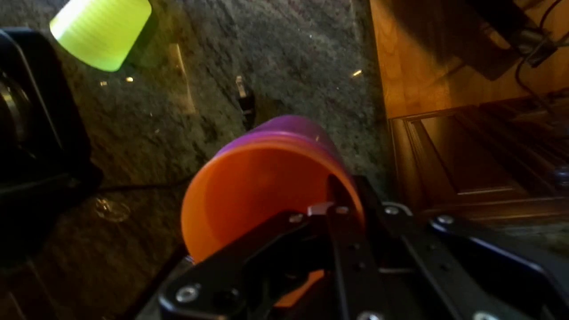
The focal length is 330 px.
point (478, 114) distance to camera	92.7 cm
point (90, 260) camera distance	56.2 cm
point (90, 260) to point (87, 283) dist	5.8 cm
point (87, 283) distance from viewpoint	58.6 cm
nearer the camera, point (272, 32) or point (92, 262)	point (272, 32)
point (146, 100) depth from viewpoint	42.2 cm
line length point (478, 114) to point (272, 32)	80.4 cm
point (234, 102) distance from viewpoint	39.0 cm
